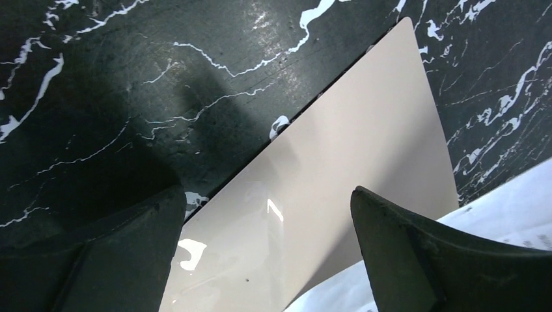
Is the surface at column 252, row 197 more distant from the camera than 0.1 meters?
yes

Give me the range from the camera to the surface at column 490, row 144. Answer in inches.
11.8 inches

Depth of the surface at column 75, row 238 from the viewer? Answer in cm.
7.9 centimeters

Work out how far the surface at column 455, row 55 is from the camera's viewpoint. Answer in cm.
22.2 centimeters

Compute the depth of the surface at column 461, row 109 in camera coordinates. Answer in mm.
250 millimeters

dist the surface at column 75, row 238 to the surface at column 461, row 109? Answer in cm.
29.1 centimeters

